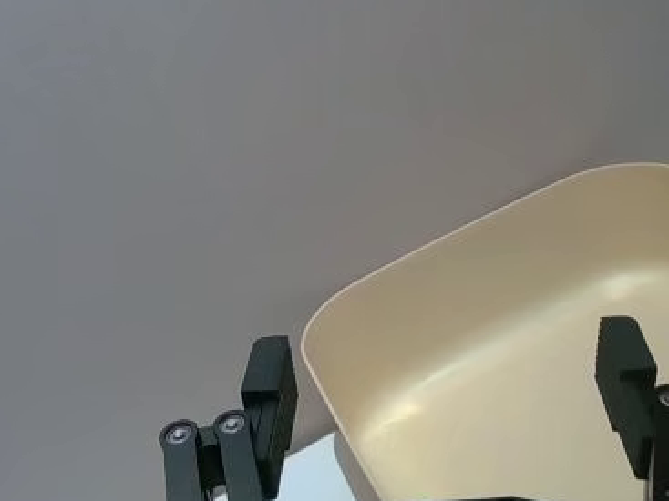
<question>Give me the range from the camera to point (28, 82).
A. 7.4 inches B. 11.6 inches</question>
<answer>B</answer>
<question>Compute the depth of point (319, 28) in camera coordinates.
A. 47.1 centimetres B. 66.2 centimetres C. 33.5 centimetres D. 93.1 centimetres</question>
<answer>C</answer>
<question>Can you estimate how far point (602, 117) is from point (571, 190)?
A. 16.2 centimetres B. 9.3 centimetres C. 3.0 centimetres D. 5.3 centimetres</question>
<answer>D</answer>
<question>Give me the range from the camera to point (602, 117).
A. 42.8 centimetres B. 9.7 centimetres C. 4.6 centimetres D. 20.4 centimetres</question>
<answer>A</answer>
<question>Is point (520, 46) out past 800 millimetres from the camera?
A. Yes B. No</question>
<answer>B</answer>
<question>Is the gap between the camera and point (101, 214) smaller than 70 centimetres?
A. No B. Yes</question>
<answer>B</answer>
